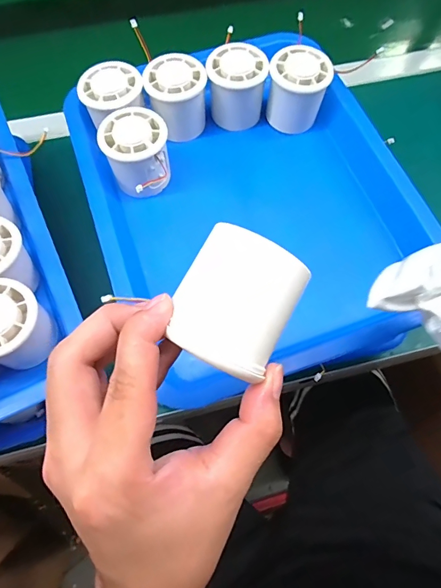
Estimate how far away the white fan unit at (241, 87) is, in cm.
38.7
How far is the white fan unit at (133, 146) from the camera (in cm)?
35.5
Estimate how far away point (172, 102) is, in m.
0.35
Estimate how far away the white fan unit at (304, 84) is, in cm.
38.1
